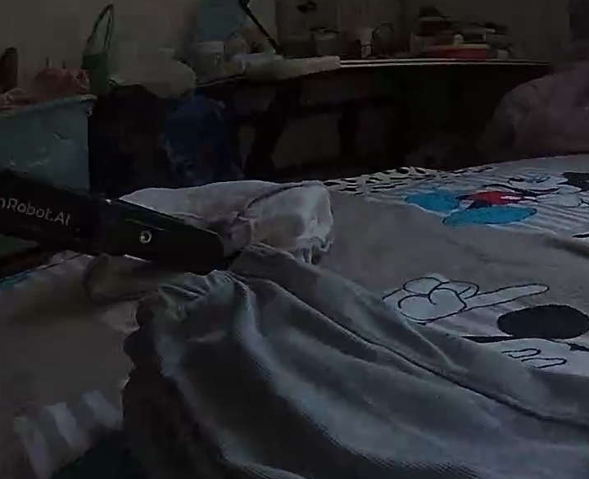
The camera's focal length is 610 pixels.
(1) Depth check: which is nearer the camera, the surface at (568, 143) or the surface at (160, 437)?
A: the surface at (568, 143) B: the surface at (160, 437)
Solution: B
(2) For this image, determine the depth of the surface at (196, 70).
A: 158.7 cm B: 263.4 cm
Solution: A
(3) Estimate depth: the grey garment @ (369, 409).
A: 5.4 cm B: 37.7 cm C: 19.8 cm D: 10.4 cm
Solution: C
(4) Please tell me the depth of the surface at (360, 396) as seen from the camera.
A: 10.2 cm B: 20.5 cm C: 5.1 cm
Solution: B
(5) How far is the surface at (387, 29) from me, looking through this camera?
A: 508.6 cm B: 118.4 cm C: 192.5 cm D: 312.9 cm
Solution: C
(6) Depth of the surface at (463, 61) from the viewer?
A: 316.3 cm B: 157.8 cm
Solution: B
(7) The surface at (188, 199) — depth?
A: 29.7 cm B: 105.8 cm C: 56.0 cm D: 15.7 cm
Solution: C
